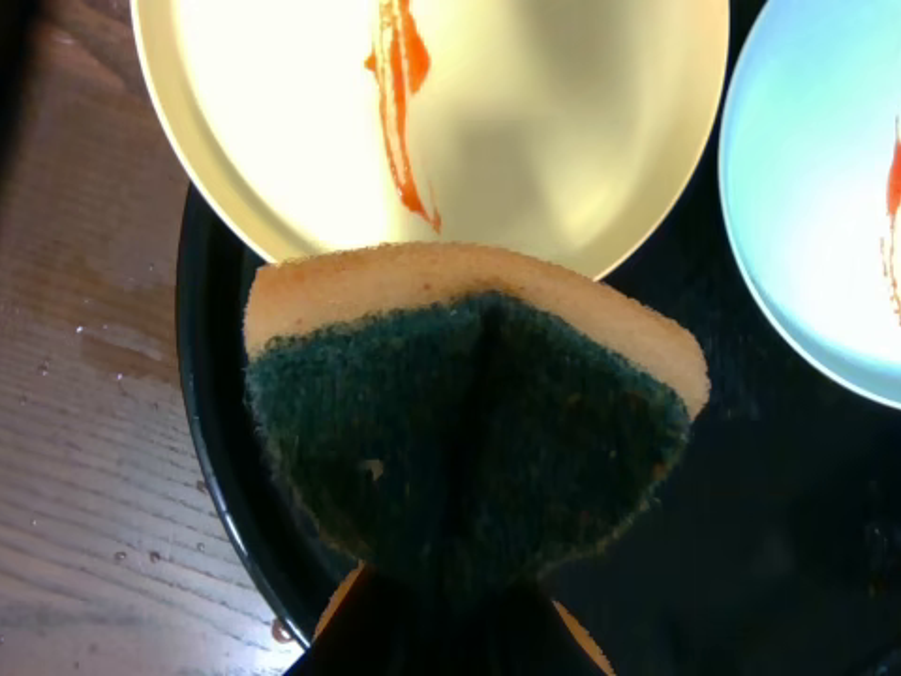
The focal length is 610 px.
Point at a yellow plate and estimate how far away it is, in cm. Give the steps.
Position in the image: (565, 100)
Opposite edges: (171, 138), (706, 138)
Size in pixels = 706 - 171 = 535 px
True size ≈ 17.3 cm
Depth = focal length × true size / size in pixels = 610 × 17.3 / 535 = 19.7 cm
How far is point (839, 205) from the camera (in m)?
0.22
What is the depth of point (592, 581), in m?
0.23
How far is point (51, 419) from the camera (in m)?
0.22
